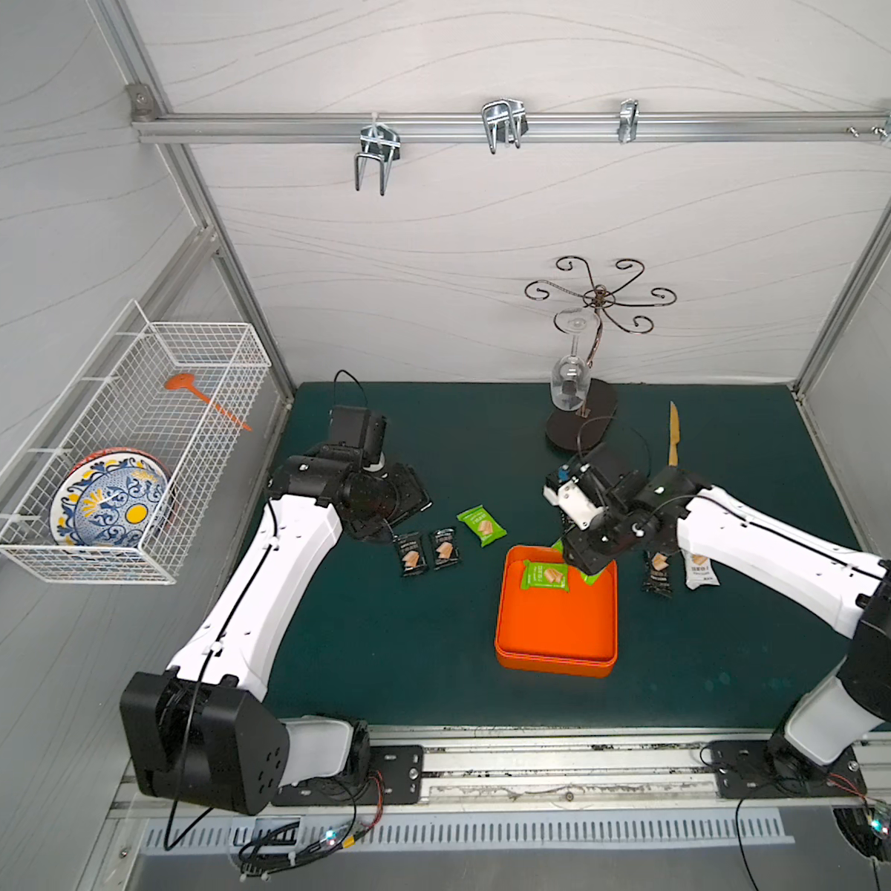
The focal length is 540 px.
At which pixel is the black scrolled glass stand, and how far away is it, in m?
(581, 431), 1.162 m
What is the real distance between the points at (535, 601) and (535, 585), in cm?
2.6
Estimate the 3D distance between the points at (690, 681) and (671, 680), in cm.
2.8
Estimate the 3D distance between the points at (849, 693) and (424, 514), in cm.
51.1
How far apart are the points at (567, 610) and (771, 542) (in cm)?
47.9
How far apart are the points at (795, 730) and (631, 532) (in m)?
0.312
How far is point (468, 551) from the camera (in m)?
0.981
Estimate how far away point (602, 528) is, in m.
0.695
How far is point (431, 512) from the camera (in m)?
0.734
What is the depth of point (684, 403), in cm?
121.0
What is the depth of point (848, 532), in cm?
101.3
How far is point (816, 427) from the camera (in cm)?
123.3
